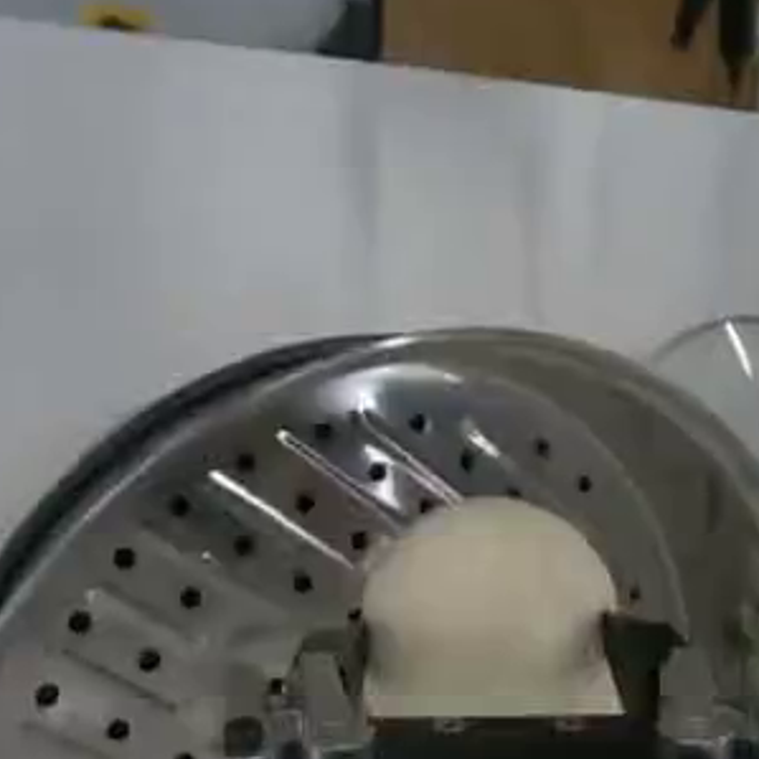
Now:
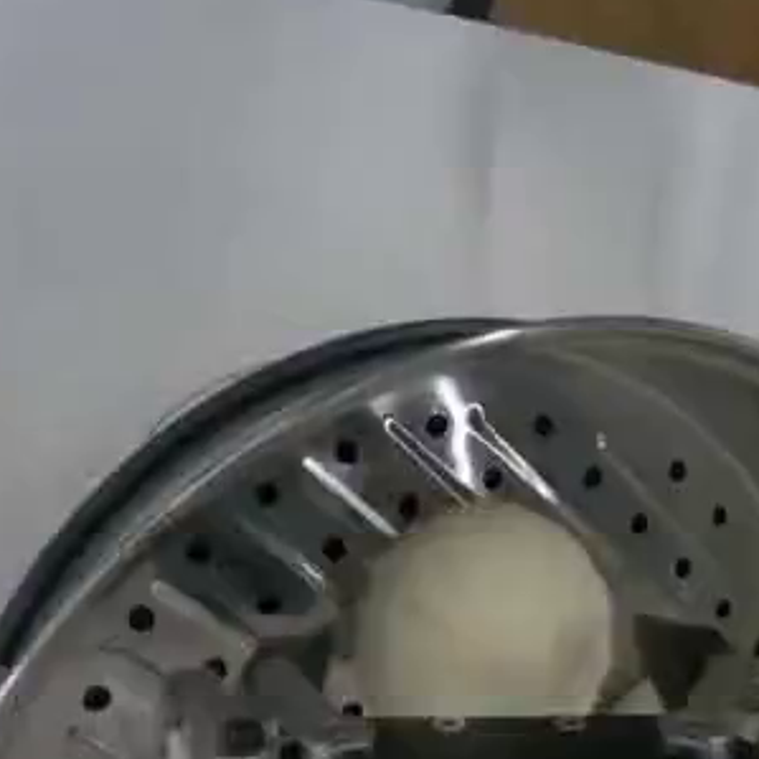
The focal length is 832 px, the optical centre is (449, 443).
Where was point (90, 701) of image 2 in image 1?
[41, 698]
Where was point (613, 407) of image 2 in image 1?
[479, 400]
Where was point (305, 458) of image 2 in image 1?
[211, 470]
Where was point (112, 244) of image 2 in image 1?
[24, 291]
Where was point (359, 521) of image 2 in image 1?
[263, 520]
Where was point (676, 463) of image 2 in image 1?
[542, 444]
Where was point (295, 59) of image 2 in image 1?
[179, 106]
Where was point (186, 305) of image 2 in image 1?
[99, 341]
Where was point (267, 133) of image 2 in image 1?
[160, 176]
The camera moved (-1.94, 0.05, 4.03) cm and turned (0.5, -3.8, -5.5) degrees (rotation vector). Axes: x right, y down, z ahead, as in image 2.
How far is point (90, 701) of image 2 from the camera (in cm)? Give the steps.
In image 1: (41, 698)
Lens distortion: small
Without the rotation = (41, 698) rotated by (-0.5, 3.8, 5.5) degrees = (84, 661)
Disparity in y = 661 - 701 = -40 px
Pixels from centre = 661 - 443 = 218 px
Depth = (focal length * move down - pixels from centre * move ahead) / disparity = (832 * 0.05 - 218 * 4.03) / (-40) = (41.6 - 878.54) / (-40) = -836.94 / (-40) = 20.9 cm
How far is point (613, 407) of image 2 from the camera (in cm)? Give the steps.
In image 1: (479, 400)
Lens distortion: small
Without the rotation = (479, 400) rotated by (-0.5, 3.8, 5.5) degrees = (538, 413)
Disparity in x = 538 - 613 = -75 px
Pixels from centre = 538 - 449 = 89 px
Depth = (focal length * move right - pixels from centre * move ahead) / disparity = (832 * (-1.94) - 89 * 4.03) / (-75) = (-1614.08 - 358.67) / (-75) = -1972.75 / (-75) = 26.3 cm
